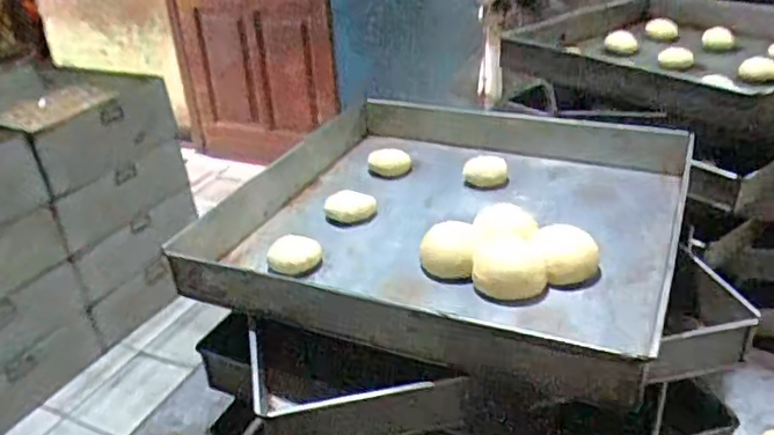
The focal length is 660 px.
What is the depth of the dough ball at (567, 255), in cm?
68.2
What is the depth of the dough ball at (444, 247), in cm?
69.0
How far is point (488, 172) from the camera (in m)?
0.851
